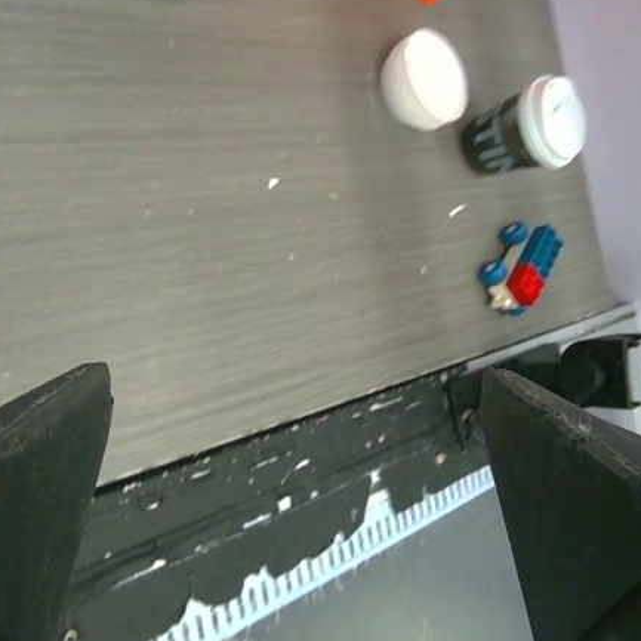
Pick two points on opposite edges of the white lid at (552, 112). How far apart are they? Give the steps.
True size ≈ 8.8 cm
Endpoints: (552, 76), (552, 168)
Size in pixels = 168 − 76 = 92 px
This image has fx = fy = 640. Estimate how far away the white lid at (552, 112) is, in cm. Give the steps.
Depth = focal length × true size ÷ size in pixels = 640 × 8.8 ÷ 92 = 61.2 cm
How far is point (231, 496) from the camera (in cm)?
47.3
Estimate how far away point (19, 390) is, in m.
0.394
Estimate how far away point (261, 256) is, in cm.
51.6
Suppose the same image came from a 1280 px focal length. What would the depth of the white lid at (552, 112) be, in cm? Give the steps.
Depth = focal length × true size ÷ size in pixels = 1280 × 8.8 ÷ 92 = 122.4 cm
